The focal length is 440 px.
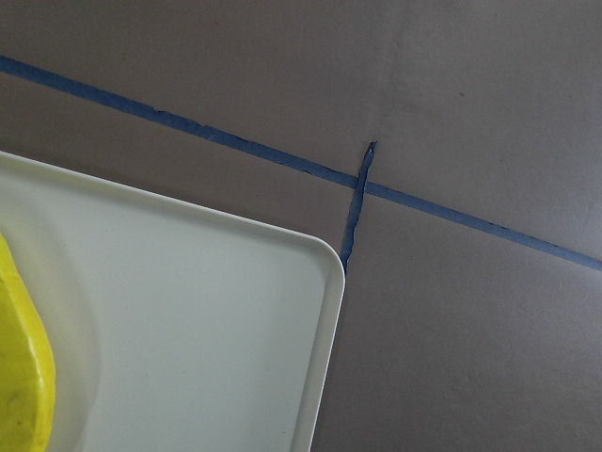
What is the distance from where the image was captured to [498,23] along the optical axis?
1.369ft

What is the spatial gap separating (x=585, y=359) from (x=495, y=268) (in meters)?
0.145

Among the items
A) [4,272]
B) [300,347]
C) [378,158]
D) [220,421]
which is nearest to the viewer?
[4,272]

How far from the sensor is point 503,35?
419 mm

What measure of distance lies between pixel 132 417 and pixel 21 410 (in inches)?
2.72

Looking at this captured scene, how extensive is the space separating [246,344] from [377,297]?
114 mm

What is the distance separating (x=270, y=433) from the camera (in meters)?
0.322

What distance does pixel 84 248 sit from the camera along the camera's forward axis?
288 millimetres

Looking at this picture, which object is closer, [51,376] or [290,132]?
[51,376]

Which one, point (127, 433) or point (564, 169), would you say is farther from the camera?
point (564, 169)

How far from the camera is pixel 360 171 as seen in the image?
360mm

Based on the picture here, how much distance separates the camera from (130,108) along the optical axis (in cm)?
30.3

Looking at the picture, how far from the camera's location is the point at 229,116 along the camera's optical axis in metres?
0.326

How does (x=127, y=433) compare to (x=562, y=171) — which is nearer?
(x=127, y=433)

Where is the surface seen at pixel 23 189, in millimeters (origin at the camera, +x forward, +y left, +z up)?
(277, 177, 25)

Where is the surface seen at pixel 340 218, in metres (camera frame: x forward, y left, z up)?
(0.352, -0.032, 0.008)

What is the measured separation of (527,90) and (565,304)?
0.698 ft

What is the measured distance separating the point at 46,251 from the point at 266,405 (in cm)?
18.4

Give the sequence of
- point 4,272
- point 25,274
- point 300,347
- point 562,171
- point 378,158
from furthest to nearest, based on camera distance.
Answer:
point 562,171
point 378,158
point 300,347
point 25,274
point 4,272

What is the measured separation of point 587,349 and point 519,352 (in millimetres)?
89

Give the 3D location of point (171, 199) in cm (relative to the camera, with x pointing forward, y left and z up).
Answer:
(30.1, 8.9, 2.0)

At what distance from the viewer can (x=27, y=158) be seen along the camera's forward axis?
0.274 metres

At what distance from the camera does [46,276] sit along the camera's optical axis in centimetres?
28.0
